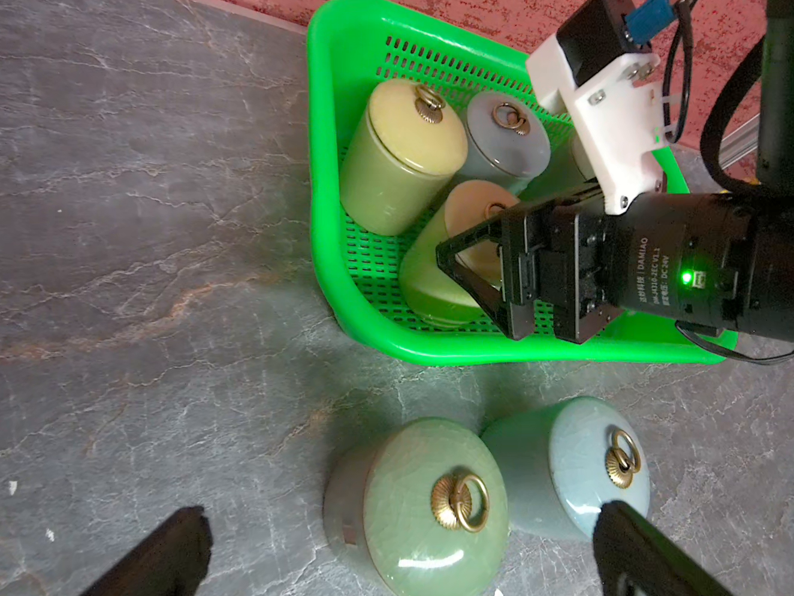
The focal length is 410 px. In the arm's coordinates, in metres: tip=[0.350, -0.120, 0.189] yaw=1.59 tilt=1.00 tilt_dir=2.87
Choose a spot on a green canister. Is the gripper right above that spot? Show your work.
Green canister: at (429, 516)
Spot straight below the gripper: (279, 516)
Offset right in the picture ≈ 0.052 m
Offset up in the picture ≈ 0.000 m
Picture right, in the arm's axes = (cos(yaw), sin(yaw)) = (cos(1.59), sin(1.59)) = (-0.019, 1.000)
Picture up, in the arm's axes = (-sin(yaw), cos(yaw)) = (-1.000, -0.019)
Move = offset right × picture right + offset up × picture up = 0.052 × (-0.019, 1.000) + 0.000 × (-1.000, -0.019) = (-0.001, 0.052) m
Goal = tip + move = (0.350, -0.120) + (-0.001, 0.052) = (0.349, -0.068) m
Distance to move = √((-0.001)² + 0.052²) = 0.052 m
Lined up (within 0.02 m)? 0.052 ≥ 0.02, so no
